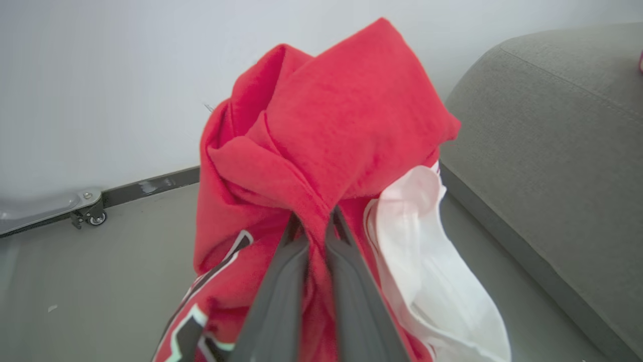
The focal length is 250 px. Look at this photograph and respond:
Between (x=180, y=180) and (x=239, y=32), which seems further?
(x=180, y=180)

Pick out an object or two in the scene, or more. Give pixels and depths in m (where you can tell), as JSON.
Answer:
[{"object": "seat", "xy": [552, 125], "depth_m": 0.332}, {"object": "red jersey", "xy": [342, 111]}]

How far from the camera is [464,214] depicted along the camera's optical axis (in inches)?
23.53

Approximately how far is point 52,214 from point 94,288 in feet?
0.65

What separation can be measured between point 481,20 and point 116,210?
41.98 inches

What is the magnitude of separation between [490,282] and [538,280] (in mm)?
83

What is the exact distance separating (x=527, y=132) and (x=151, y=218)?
76.7 centimetres

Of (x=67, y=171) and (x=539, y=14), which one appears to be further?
(x=539, y=14)

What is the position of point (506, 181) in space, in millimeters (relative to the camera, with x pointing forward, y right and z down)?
(408, 310, -14)

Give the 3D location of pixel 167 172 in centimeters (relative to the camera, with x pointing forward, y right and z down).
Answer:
(61.2, -39.2, -4.5)

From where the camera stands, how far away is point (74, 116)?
0.45 meters

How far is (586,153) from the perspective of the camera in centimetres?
30.2

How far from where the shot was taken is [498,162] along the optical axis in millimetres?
412

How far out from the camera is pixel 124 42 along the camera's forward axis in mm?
400

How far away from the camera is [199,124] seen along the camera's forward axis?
1.829 ft

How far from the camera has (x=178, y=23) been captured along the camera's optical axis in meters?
0.41

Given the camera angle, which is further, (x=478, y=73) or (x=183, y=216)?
(x=183, y=216)

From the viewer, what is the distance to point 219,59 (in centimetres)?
47.9
